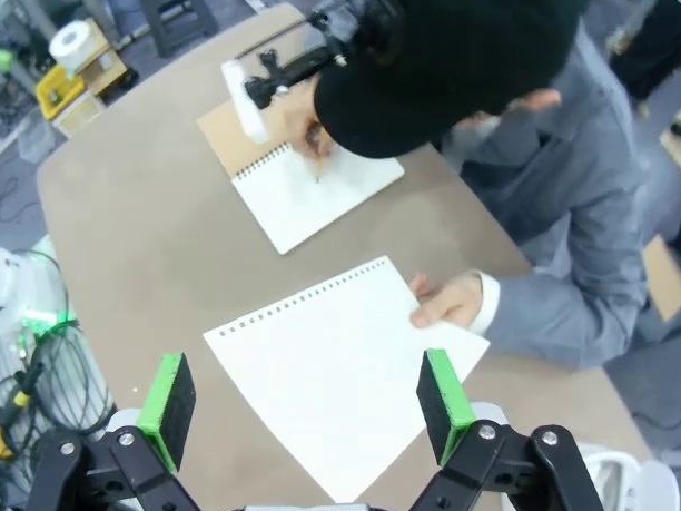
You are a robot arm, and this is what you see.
Q1. What depth does the camera see the spot at (659, 300) at? No need to be exact.
A1. 92 centimeters

Q2. Find the distance between the spot at (47, 497) and the camera. No need to be exact.
A2. 6 centimeters

Q3. distance the spot at (47, 497) and the bench located at (130, 245)
No need to be exact.
A3. 56 centimeters

Q4. What's the depth to the spot at (85, 208)? No need to be exact.
A4. 58 centimeters

Q5. Depth reading at the bench located at (130, 245)? No need to be exact.
A5. 56 centimeters

Q6. How far is the spot at (107, 28) located from the spot at (92, 156)? No need to be exact.
A6. 177 centimeters

Q7. Estimate depth: the spot at (332, 148). No need to be exact.
A7. 56 centimeters

